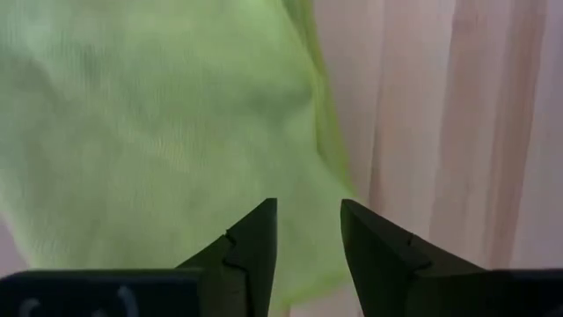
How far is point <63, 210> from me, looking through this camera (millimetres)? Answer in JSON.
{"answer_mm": 119}
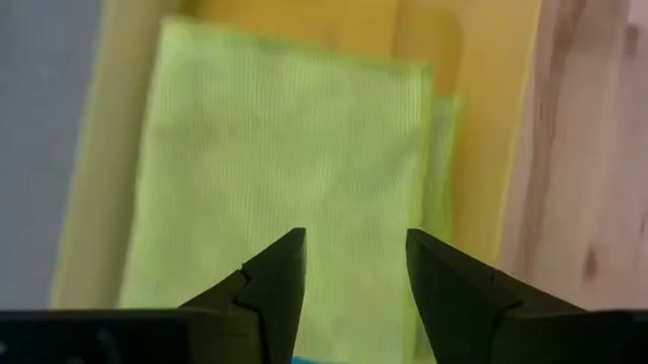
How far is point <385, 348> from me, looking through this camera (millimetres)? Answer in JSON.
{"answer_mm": 148}
